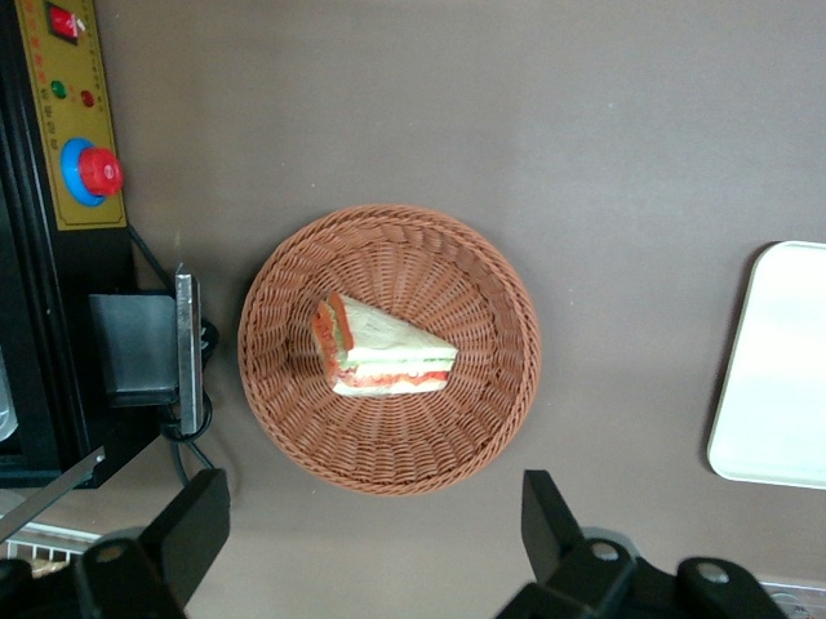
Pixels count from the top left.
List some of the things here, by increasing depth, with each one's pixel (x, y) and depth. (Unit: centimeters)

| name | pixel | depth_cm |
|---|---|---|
| sandwich | [364, 350] | 40.8 |
| brown wicker basket | [425, 267] | 50.5 |
| white plastic tray | [769, 427] | 54.7 |

